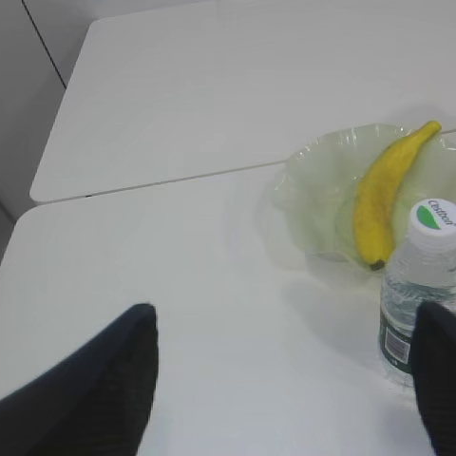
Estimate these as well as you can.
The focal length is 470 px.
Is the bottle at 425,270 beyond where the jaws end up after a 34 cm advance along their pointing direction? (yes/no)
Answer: no
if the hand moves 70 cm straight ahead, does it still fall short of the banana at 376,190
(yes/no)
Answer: no
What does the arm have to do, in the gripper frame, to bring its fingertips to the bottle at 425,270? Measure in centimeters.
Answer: right 9.2 cm, then down 6.8 cm, then forward 16.5 cm
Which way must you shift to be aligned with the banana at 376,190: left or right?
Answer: right
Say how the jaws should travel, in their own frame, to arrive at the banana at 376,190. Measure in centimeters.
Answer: right 10.2 cm, then down 8.2 cm, then forward 36.9 cm
